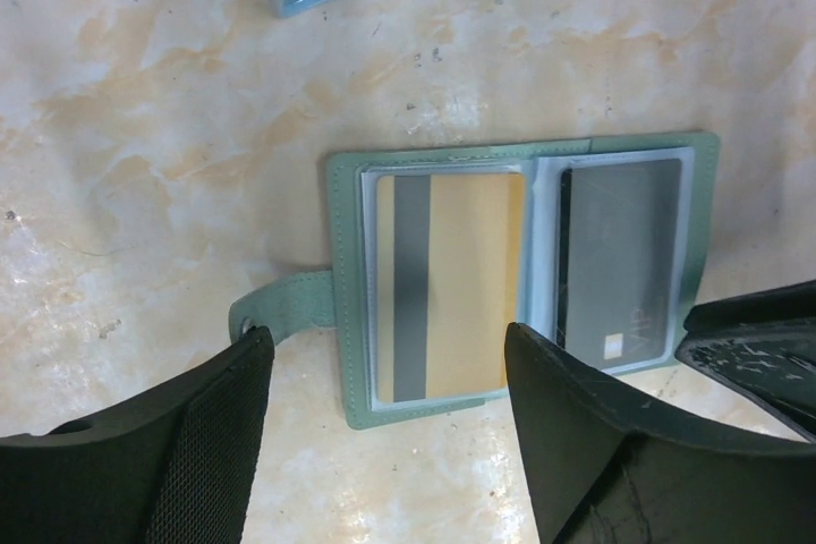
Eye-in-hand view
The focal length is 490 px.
Turning the picture a quarter turn clockwise, is the dark grey card at (x=618, y=261) then above or below the gold card at (x=470, y=283)?
a. above
b. below
b.
Suppose a light puff of air blows the gold card at (x=470, y=283) slightly toward the camera's left. Do the gold card at (x=470, y=283) and the dark grey card at (x=618, y=261) end up further apart or closer together?
a. further apart
b. closer together
a.
